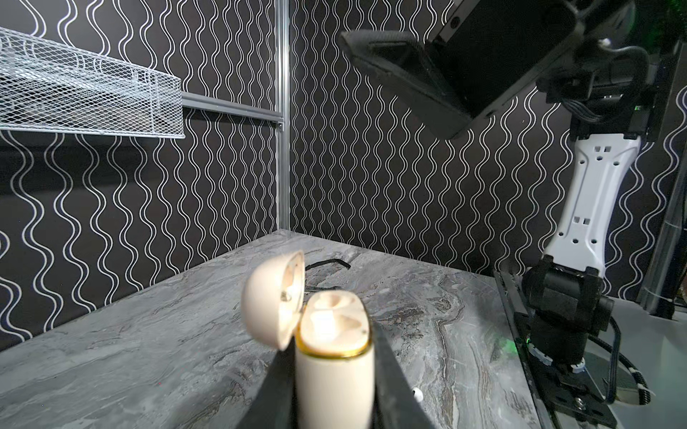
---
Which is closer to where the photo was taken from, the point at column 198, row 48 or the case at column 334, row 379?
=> the case at column 334, row 379
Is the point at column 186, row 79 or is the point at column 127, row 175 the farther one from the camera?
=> the point at column 186, row 79
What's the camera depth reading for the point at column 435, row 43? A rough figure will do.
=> ~6 in
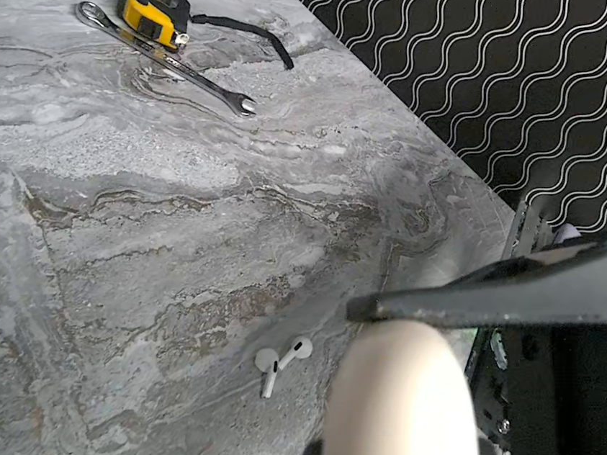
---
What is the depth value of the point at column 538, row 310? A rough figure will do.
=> ~4 in
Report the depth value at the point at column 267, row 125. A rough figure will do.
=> ~21 in
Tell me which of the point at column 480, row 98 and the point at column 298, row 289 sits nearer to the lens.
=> the point at column 298, row 289
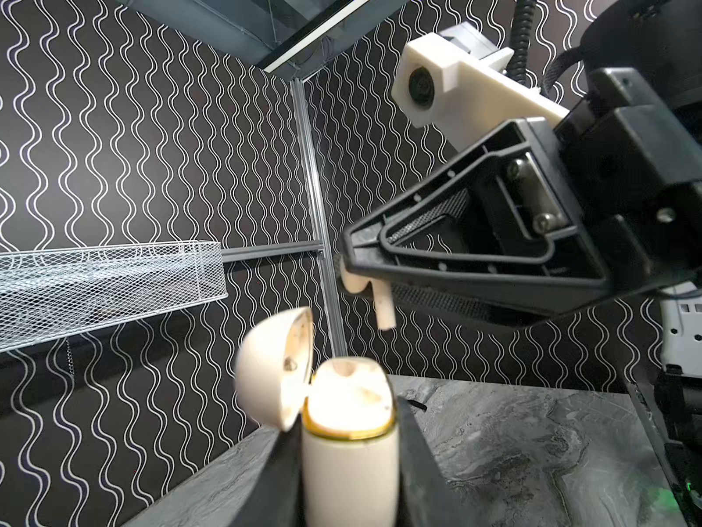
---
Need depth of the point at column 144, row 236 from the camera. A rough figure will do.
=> ~24 in
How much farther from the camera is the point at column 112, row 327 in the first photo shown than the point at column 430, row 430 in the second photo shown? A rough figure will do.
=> 14 in
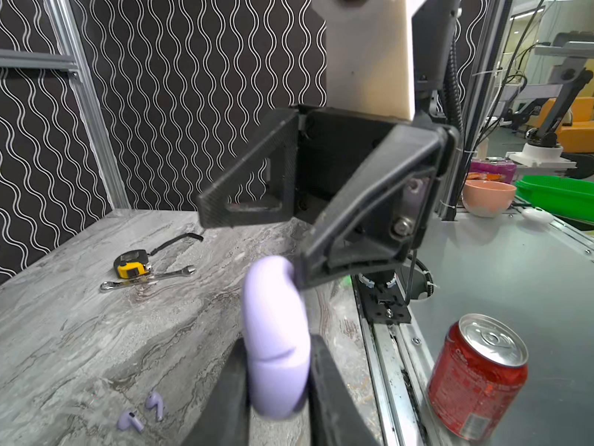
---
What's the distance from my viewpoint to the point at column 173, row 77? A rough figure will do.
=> ~25 in
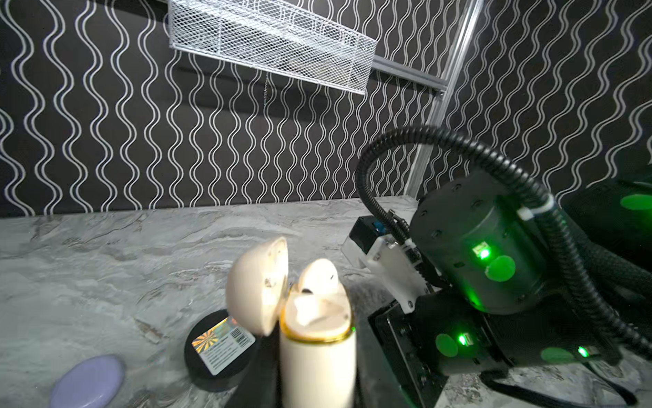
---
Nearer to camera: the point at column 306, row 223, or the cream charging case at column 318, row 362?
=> the cream charging case at column 318, row 362
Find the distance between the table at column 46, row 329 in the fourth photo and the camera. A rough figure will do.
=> ~16 in
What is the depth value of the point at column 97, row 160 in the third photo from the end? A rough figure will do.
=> ~22 in
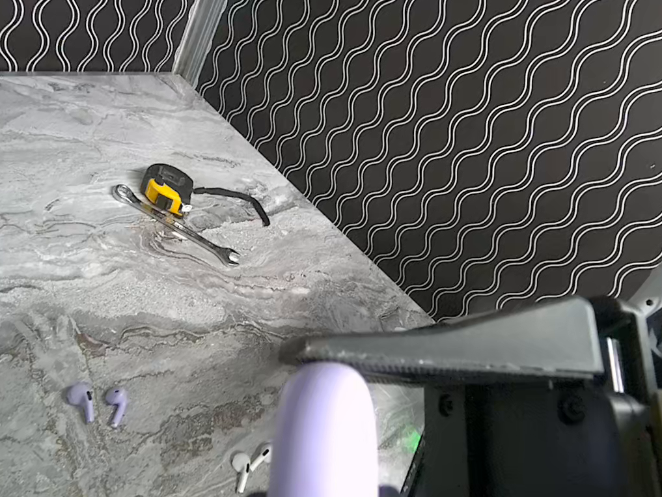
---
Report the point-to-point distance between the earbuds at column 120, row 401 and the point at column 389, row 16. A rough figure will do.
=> ~25 in
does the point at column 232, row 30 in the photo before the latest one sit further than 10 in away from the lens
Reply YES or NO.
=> YES
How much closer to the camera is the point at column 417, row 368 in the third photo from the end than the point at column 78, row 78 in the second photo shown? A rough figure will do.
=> 4 in
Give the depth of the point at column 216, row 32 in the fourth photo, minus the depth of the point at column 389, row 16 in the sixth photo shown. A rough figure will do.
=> -5 in
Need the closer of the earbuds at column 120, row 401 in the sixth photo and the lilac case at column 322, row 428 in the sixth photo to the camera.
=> the lilac case
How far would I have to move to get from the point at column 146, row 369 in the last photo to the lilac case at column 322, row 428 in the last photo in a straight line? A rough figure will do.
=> ~16 in
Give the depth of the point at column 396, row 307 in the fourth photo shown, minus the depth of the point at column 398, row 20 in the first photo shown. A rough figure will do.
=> -9 in
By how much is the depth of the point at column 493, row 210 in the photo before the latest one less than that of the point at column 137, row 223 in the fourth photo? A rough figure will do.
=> 23 in
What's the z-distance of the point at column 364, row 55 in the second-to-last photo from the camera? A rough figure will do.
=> ~20 in
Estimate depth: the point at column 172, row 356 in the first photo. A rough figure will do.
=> ~14 in
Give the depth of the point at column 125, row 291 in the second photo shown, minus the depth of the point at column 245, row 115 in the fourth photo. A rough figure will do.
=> -12 in
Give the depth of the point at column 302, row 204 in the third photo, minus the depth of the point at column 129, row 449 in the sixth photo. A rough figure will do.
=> 26 in
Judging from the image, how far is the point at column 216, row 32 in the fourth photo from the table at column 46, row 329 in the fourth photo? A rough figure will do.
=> ~26 in
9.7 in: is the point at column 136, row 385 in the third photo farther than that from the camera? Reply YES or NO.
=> YES
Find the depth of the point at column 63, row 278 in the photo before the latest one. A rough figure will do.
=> ~13 in
